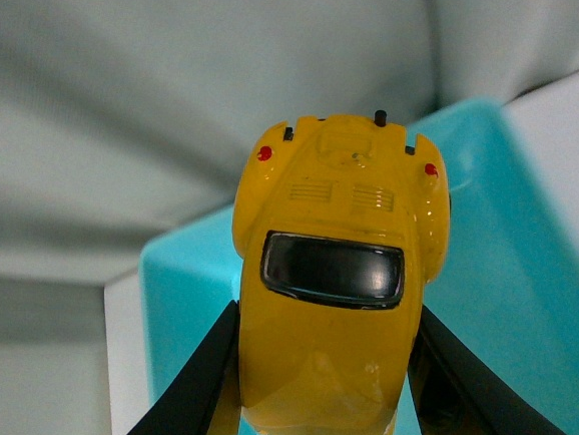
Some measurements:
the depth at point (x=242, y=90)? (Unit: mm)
about 204 millimetres
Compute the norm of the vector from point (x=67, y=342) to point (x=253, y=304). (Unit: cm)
about 40.5 centimetres
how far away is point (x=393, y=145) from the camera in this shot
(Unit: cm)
about 8.3 centimetres
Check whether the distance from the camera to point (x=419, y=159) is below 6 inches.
yes
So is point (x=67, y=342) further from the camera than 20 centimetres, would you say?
yes
